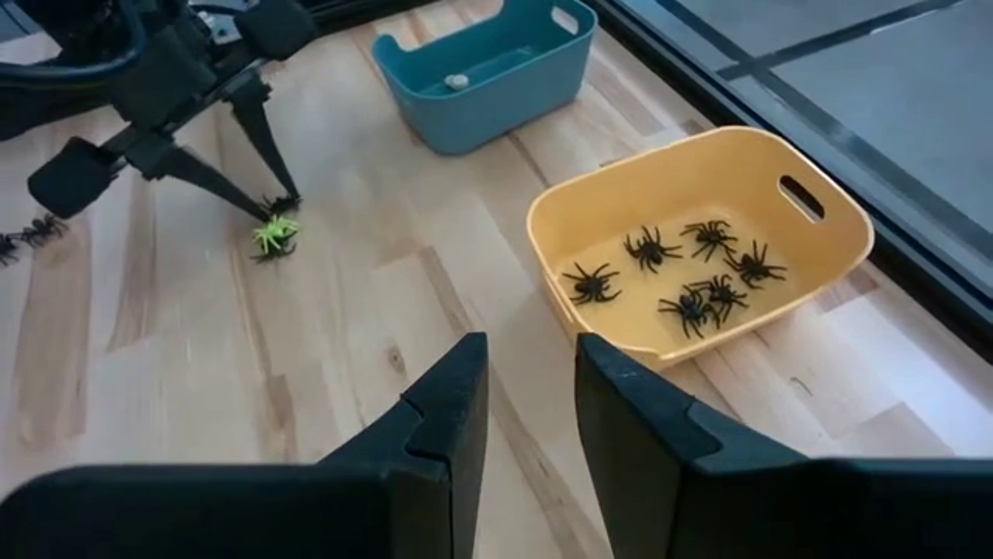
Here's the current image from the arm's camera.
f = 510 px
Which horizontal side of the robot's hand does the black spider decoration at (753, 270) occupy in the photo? Right.
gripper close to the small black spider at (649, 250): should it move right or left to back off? Left.
